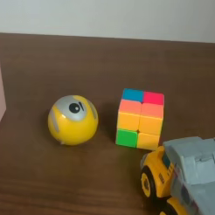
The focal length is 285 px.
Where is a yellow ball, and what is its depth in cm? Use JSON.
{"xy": [73, 120], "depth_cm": 30.4}
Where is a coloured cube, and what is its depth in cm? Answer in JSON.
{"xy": [140, 117], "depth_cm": 31.3}
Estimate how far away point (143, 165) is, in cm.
28.5
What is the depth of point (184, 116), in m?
0.388
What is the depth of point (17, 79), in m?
0.464
